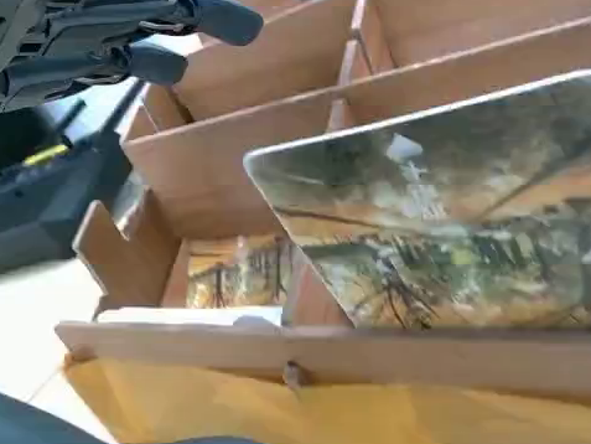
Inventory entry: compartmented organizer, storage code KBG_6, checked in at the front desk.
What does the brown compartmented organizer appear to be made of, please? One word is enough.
Wood
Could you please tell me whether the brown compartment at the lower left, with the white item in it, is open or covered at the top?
Open at the top
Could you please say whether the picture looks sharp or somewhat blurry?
The picture looks somewhat blurry.
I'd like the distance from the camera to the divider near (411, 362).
11.4 centimeters
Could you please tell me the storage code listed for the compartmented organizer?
The storage code listed for the compartmented organizer is KBG_6.
